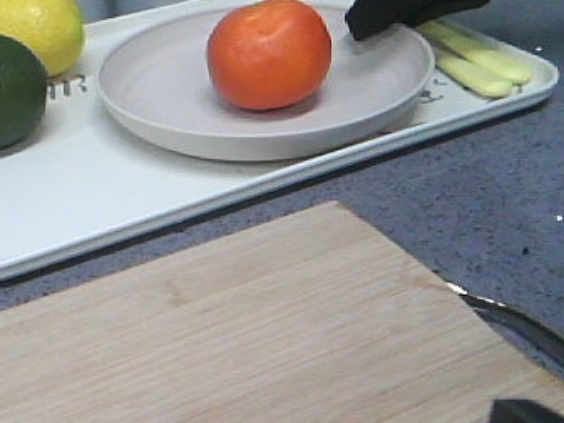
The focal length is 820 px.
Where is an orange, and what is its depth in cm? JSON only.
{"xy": [268, 47], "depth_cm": 43.6}
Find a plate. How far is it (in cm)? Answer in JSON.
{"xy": [156, 92], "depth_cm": 52.9}
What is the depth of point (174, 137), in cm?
43.6
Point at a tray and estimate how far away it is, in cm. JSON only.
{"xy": [86, 186], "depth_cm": 43.6}
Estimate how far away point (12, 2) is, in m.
0.51
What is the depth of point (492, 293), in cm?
34.1
